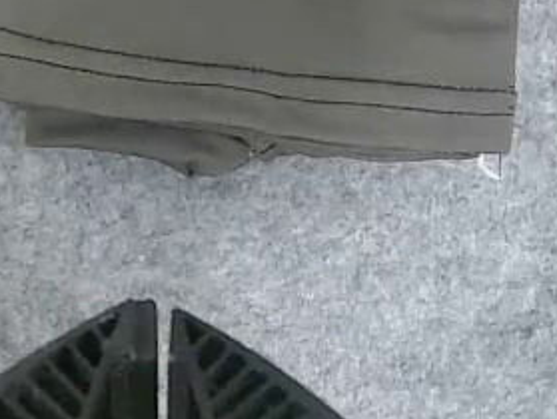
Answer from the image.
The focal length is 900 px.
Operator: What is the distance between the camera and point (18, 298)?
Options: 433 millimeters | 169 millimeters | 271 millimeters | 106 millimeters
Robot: 271 millimeters
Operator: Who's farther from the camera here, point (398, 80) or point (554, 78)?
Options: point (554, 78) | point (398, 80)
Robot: point (554, 78)
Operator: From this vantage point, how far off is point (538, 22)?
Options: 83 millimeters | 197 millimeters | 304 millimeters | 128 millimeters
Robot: 304 millimeters
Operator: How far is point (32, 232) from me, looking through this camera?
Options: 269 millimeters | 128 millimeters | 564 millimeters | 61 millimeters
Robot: 269 millimeters
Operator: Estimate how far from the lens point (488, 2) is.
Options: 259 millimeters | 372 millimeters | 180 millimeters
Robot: 259 millimeters
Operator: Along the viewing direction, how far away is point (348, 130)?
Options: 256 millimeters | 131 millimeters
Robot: 256 millimeters
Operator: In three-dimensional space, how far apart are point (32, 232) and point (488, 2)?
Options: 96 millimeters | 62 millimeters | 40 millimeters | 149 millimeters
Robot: 149 millimeters
